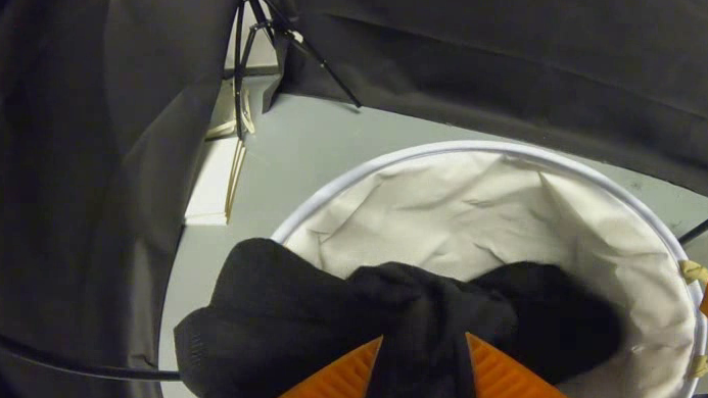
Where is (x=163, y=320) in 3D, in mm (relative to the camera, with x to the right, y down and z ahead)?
(-499, 335, 670)

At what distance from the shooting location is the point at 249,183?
86.3 centimetres

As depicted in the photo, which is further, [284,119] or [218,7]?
[284,119]

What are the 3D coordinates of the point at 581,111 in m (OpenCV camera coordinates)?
(0.568, -0.261, 0.658)

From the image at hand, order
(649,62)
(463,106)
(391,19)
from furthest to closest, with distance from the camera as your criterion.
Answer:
(463,106) > (391,19) > (649,62)

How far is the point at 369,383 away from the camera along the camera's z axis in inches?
4.11

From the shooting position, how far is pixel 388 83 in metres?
0.875

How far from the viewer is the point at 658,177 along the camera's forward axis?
0.661 metres

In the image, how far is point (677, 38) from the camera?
33.1cm

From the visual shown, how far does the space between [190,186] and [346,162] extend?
43.2 cm

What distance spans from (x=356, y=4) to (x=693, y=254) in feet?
3.884

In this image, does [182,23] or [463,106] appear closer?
[182,23]

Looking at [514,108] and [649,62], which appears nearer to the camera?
[649,62]

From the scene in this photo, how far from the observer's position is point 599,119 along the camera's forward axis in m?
0.640

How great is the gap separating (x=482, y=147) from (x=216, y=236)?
29.00 inches

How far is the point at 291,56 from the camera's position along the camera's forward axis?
2.776 ft

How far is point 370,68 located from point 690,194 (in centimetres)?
112.4

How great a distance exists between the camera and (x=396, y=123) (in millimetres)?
929

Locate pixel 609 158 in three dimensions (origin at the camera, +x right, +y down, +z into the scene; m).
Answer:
(0.707, -0.133, 0.707)

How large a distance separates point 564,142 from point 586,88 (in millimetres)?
211

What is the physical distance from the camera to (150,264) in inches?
26.18

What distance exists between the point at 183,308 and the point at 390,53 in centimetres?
89.6

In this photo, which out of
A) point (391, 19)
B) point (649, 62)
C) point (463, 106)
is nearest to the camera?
point (649, 62)
